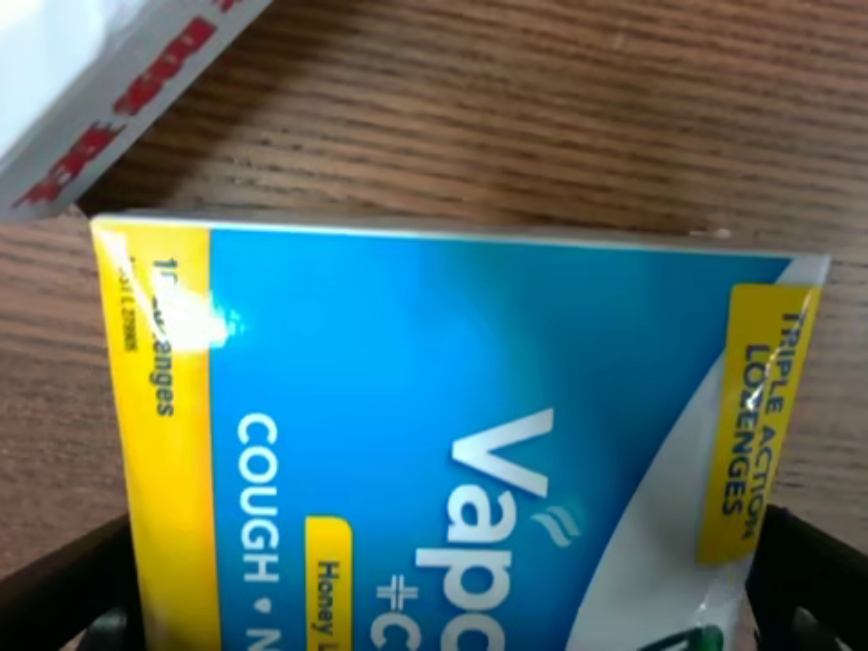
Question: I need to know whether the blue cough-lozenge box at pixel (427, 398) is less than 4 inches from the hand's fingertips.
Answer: Yes

